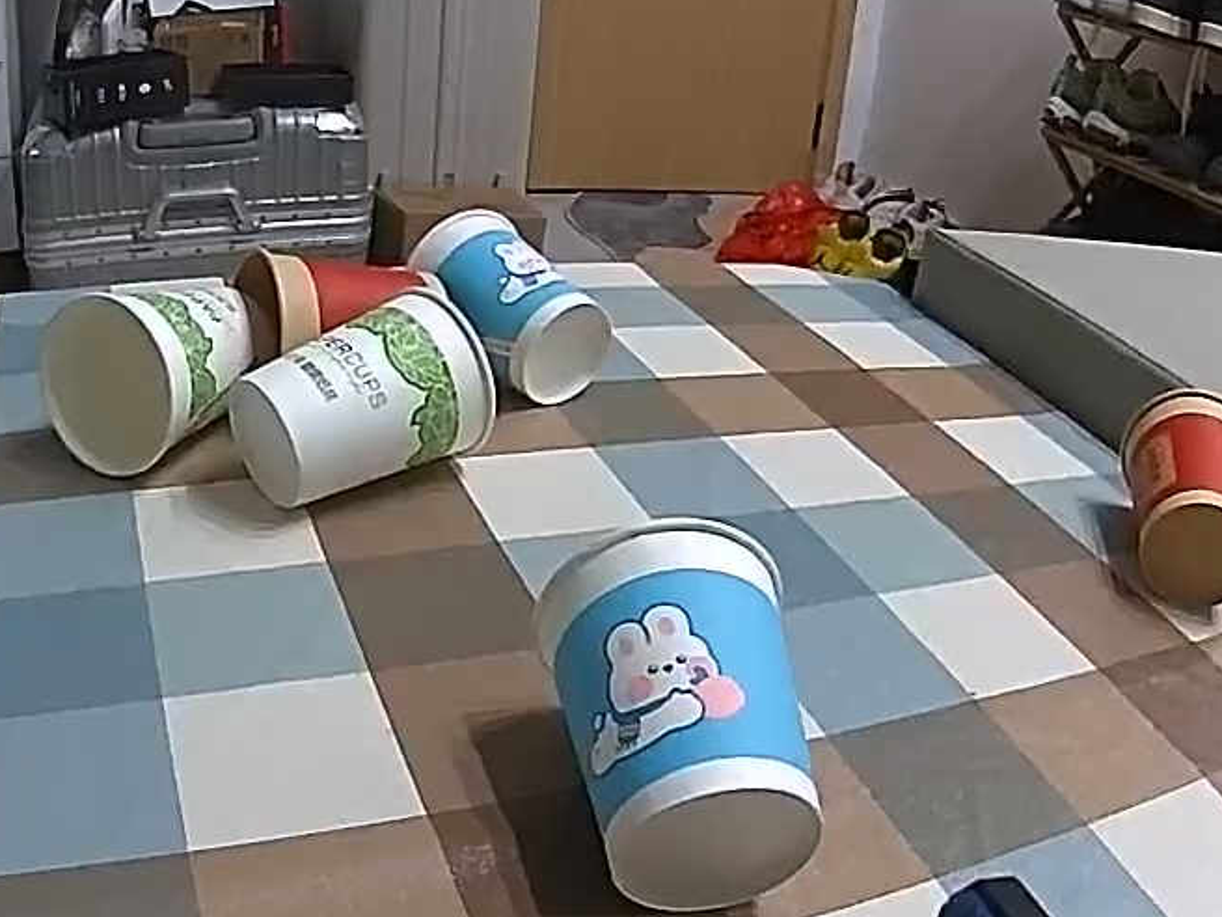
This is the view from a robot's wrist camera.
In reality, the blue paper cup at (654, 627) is 55mm wide.
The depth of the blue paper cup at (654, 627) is 278mm.
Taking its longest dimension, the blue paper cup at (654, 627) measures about 98mm.
